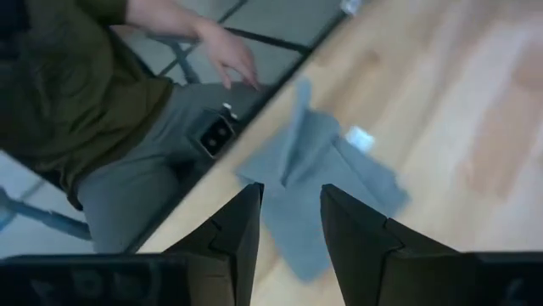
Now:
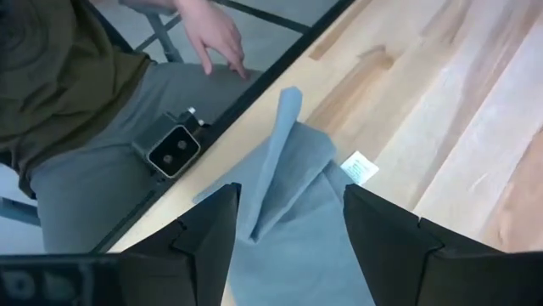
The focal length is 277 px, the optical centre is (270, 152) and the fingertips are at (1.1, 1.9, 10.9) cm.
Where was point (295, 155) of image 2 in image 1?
[310, 133]
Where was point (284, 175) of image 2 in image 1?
[303, 146]
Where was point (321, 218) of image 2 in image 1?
[333, 175]
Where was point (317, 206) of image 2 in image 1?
[328, 168]
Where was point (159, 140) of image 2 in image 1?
[206, 128]
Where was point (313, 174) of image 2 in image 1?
[324, 143]
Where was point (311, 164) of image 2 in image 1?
[322, 137]
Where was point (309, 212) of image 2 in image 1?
[322, 173]
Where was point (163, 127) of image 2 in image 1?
[208, 118]
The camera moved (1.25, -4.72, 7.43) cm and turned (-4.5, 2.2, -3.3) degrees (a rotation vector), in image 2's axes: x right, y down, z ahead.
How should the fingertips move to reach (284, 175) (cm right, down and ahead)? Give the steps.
Same point in image 1: (303, 146)
Lens distortion: small
Corrected for the turn = (303, 146) rotated by (4.5, -2.2, 3.3) degrees = (293, 126)
Parallax in y = 126 - 175 = -49 px
Pixels from centre = 126 - 152 = -26 px
Depth = (focal length * move down - pixels from centre * move ahead) / parallax = (277 * (-4.72) - (-26) * 7.43) / (-49) = (-1307.44 - (-193.18)) / (-49) = -1114.26 / (-49) = 22.7 cm
Right of the camera = (x - centre x) * depth / focal length = (284 - 270) * 22.7 / 277 = 1.1 cm
Down from the camera = (y - centre y) * depth / focal length = (175 - 152) * 22.7 / 277 = 1.9 cm
Offset = (right, down, depth) - fingertips = (1.1, 1.9, 22.7) - (1.1, 1.9, 10.9) = (0.0, 0.0, 11.8) cm
Between the fingers? no
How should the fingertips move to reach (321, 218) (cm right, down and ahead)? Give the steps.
Same point in image 1: (333, 175)
Lens distortion: small
Corrected for the turn = (333, 175) rotated by (4.5, -2.2, 3.3) degrees = (321, 156)
Parallax in y = 156 - 218 = -62 px
Pixels from centre = 156 - 152 = 4 px
Depth = (focal length * move down - pixels from centre * move ahead) / parallax = (277 * (-4.72) - 4 * 7.43) / (-62) = (-1307.44 - 29.72) / (-62) = -1337.16 / (-62) = 21.6 cm
Right of the camera = (x - centre x) * depth / focal length = (321 - 270) * 21.6 / 277 = 4.0 cm
Down from the camera = (y - centre y) * depth / focal length = (218 - 152) * 21.6 / 277 = 5.1 cm
Offset = (right, down, depth) - fingertips = (4.0, 5.1, 21.6) - (1.1, 1.9, 10.9) = (2.9, 3.2, 10.7) cm
Between the fingers? no
